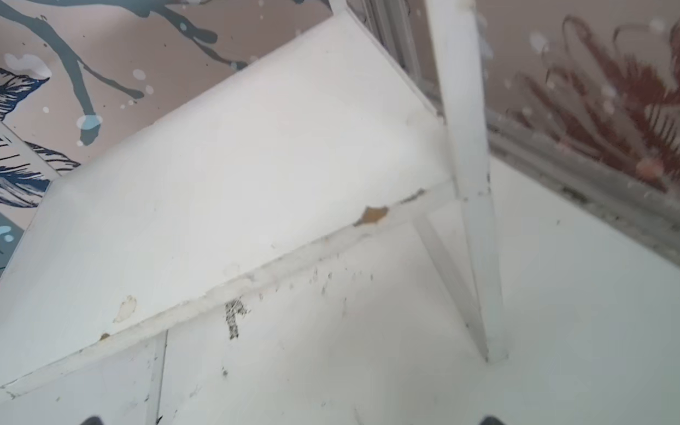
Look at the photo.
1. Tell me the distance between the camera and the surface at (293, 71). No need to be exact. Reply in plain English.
That's 25 centimeters.
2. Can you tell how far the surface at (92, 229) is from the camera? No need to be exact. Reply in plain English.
22 centimeters from the camera.
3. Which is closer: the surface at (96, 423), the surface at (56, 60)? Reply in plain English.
the surface at (96, 423)
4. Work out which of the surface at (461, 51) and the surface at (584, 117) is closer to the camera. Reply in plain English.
Pretty sure it's the surface at (461, 51).
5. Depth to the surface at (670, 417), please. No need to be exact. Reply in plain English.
It's about 21 centimeters away.
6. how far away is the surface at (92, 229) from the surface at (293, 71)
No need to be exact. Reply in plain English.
My estimate is 17 centimeters.
